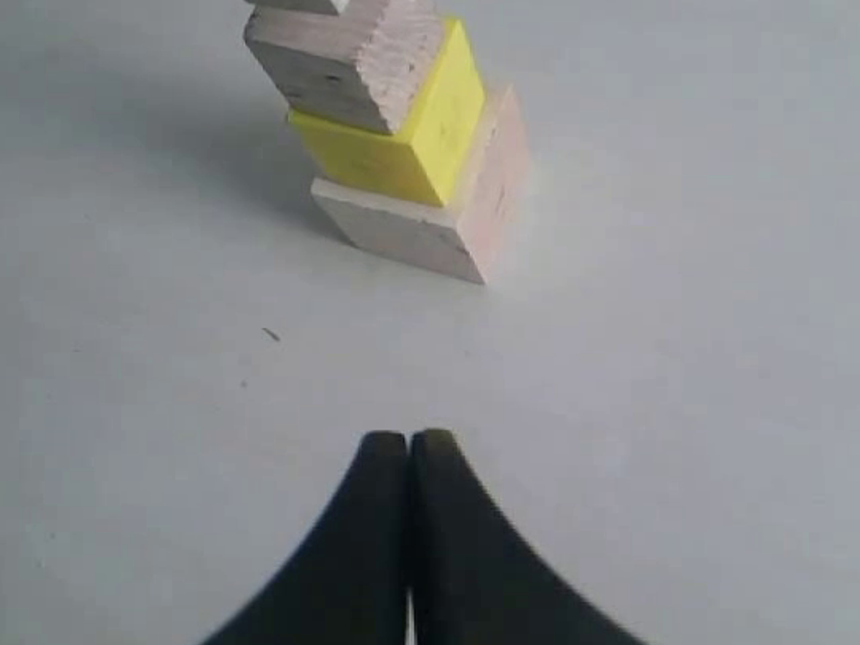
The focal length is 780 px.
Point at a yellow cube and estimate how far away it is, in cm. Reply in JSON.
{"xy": [413, 166], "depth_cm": 32.5}
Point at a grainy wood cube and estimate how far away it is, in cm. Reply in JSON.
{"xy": [354, 67], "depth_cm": 26.7}
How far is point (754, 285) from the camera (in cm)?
38.9
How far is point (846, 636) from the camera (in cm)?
33.1
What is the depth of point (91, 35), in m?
0.577
